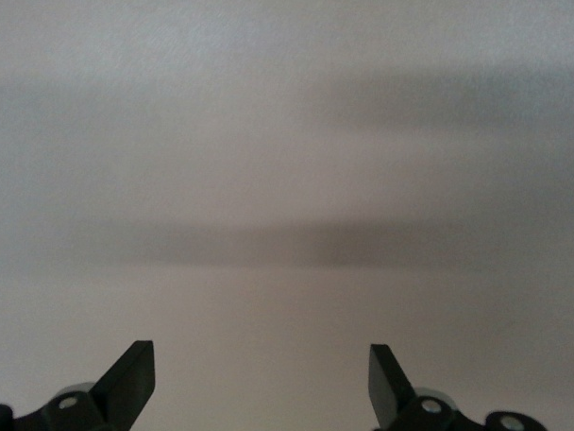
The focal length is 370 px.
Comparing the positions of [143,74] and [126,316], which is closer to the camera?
[143,74]

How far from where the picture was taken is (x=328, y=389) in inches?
12.20

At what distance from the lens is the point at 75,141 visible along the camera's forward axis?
0.247 metres

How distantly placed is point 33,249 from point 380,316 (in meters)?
0.274

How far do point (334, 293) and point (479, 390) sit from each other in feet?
0.502

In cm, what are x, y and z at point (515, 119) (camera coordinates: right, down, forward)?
(13.9, -5.8, 22.3)

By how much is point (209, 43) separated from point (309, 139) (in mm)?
83

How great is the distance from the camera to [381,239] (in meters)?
0.257

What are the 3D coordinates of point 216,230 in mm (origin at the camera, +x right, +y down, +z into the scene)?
(-51, 11, 264)

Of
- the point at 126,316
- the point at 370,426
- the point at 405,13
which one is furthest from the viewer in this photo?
the point at 370,426

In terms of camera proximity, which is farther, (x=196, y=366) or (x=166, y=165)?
(x=196, y=366)

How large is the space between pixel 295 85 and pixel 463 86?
9.9 cm

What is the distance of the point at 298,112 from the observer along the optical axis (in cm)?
23.0

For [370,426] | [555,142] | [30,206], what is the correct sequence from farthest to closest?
[370,426]
[30,206]
[555,142]

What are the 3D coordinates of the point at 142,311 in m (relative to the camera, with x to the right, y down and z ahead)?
(-0.118, 0.078, 0.294)

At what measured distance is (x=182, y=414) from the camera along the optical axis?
1.093ft

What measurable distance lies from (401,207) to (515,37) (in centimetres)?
11.5

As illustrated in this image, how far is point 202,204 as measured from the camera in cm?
25.7

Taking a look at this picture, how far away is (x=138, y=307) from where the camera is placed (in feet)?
0.963

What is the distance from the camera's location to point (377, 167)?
0.239 meters

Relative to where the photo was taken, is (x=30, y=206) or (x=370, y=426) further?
(x=370, y=426)

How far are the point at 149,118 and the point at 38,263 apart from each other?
0.506ft

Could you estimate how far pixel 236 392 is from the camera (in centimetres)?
31.8
